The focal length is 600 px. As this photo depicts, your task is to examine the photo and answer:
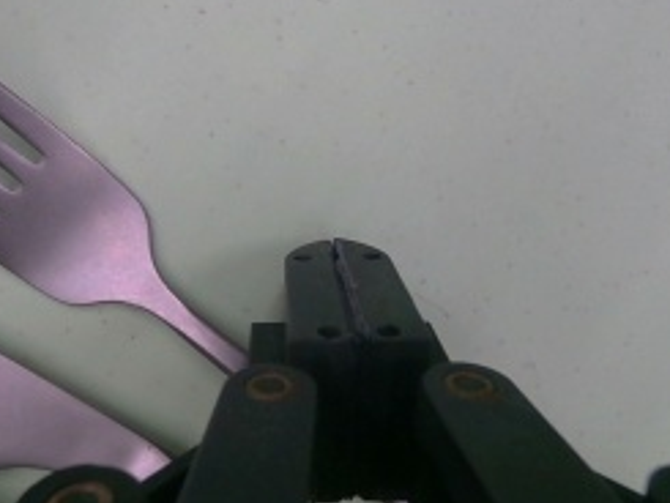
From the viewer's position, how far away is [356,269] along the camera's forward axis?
0.295 feet

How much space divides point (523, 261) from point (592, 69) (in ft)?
0.142

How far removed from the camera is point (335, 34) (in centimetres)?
11.4

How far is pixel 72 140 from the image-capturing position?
0.101 metres

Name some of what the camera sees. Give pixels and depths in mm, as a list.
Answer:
- green tray [551, 127]: 126 mm
- fork [12, 200]: 98 mm

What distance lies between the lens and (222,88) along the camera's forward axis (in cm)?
10.8

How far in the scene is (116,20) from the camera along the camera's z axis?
0.103 metres

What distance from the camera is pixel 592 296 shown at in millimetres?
129

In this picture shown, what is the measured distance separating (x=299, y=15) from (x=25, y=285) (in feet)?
0.232

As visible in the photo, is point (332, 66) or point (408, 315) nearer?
point (408, 315)

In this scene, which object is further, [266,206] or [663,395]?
[663,395]

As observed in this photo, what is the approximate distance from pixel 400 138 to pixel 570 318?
0.170 ft

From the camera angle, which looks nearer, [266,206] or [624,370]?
[266,206]

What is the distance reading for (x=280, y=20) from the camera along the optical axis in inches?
4.38

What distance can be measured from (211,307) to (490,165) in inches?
2.46

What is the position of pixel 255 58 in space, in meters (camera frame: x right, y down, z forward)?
(-0.015, -0.036, 0.110)

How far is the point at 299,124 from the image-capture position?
11.2cm

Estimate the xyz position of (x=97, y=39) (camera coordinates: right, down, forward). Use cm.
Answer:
(-4.3, -3.8, 10.3)
